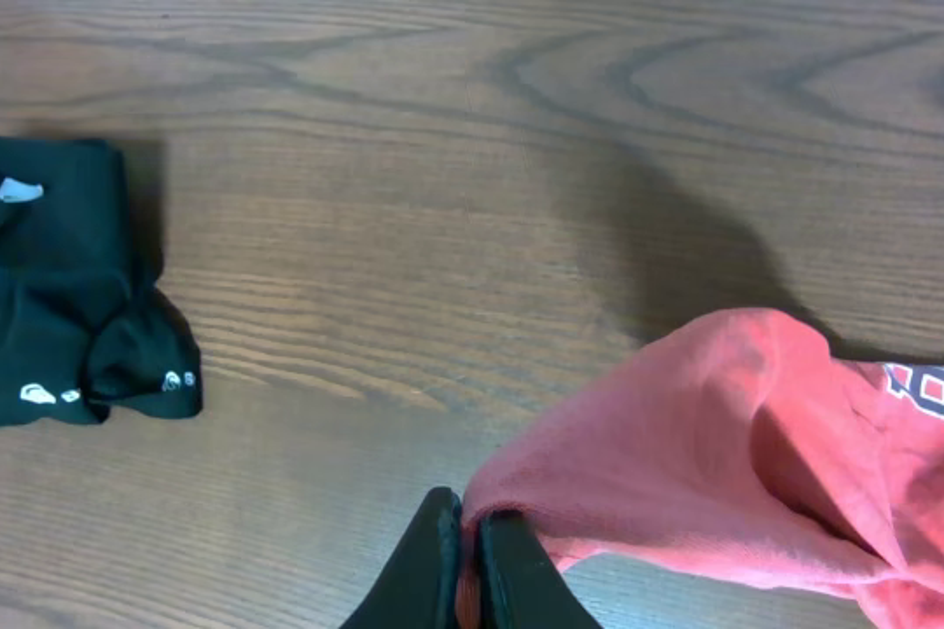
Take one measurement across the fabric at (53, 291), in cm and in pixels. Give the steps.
Physical size ≈ 20.9 cm
Edges: (53, 142), (53, 416)
Apparent size = 416 - 142 = 274 px
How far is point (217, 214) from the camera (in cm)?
44.9
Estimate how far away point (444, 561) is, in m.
0.067
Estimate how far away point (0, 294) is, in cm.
38.4
